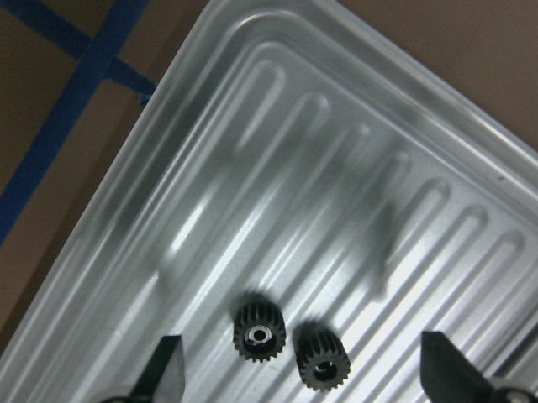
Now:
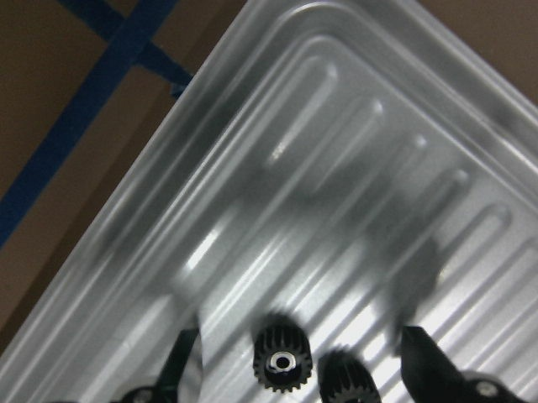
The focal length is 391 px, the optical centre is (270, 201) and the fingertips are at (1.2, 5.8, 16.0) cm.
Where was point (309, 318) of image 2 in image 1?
[281, 294]
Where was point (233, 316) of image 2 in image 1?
[212, 298]
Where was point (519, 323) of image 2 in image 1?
[467, 283]
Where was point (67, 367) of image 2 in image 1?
[66, 358]
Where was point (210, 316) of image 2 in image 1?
[192, 300]
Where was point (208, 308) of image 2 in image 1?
[190, 293]
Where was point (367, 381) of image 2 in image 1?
[336, 345]
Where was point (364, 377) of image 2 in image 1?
[333, 342]
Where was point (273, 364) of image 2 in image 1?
[251, 337]
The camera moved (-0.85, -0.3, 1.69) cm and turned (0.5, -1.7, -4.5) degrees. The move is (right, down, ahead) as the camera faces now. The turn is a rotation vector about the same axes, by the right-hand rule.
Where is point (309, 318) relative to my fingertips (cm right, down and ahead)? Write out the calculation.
Match in image 1: (281, 294)
Lens distortion: small
With the camera's turn undone = (281, 294) rotated by (-0.5, 1.7, 4.5) degrees = (285, 299)
Disparity in x = 285 - 309 = -24 px
Pixels from centre = 285 - 270 = 15 px
Depth = (focal length · move right - pixels from centre · move ahead) / disparity = (391 · (-0.85) - 15 · 1.69) / (-24) = (-332.35 - 25.35) / (-24) = -357.7 / (-24) = 14.9 cm
Right of the camera = (x - centre x) · depth / focal length = (309 - 270) · 14.9 / 391 = 1.5 cm
Down from the camera = (y - centre y) · depth / focal length = (318 - 201) · 14.9 / 391 = 4.5 cm
Offset = (right, down, depth) - fingertips = (1.5, 4.5, 14.9) - (1.2, 5.8, 16.0) = (0.3, -1.3, -1.1) cm
Between the fingers? maybe
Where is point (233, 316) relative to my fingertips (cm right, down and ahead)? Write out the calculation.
Match in image 1: (212, 298)
Lens distortion: small
With the camera's turn undone = (212, 298) rotated by (-0.5, 1.7, 4.5) degrees = (216, 297)
Disparity in y = 297 - 316 = -19 px
Pixels from centre = 297 - 201 = 96 px
Depth = (focal length · move down - pixels from centre · move ahead) / disparity = (391 · (-0.3) - 96 · 1.69) / (-19) = (-117.3 - 162.24) / (-19) = -279.54 / (-19) = 14.7 cm
Right of the camera = (x - centre x) · depth / focal length = (233 - 270) · 14.7 / 391 = -1.4 cm
Down from the camera = (y - centre y) · depth / focal length = (316 - 201) · 14.7 / 391 = 4.3 cm
Offset = (right, down, depth) - fingertips = (-1.4, 4.3, 14.7) - (1.2, 5.8, 16.0) = (-2.6, -1.5, -1.3) cm
Between the fingers? maybe
